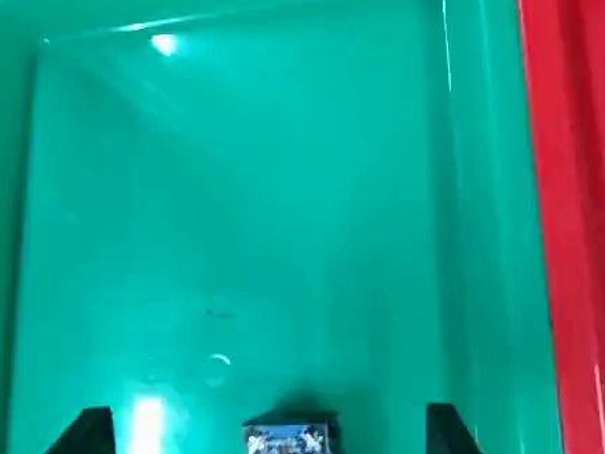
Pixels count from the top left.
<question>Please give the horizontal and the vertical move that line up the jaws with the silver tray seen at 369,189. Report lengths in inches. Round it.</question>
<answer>I can't answer that: there isn't a silver tray in the photo.</answer>
